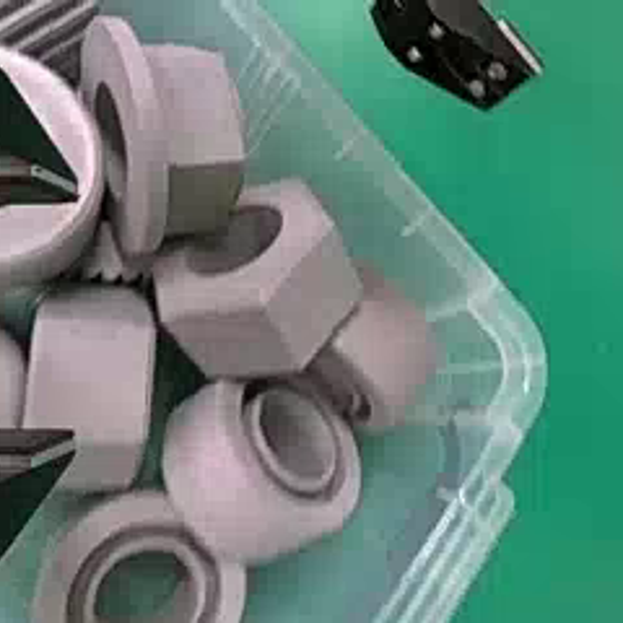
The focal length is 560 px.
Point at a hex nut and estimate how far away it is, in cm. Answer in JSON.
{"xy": [255, 284], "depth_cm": 23.1}
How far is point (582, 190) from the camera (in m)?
0.511
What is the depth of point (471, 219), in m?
0.458
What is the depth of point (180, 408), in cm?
29.1
